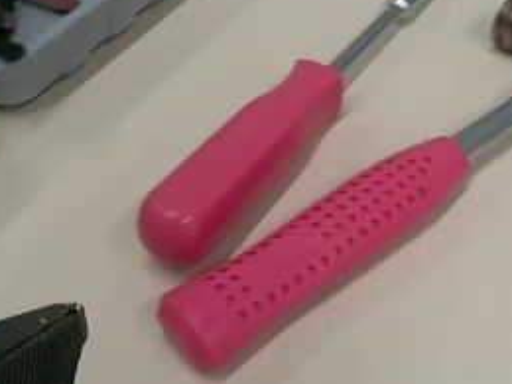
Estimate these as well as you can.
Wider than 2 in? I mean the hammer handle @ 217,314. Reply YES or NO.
NO.

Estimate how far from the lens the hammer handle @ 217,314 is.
Maybe 186 mm.

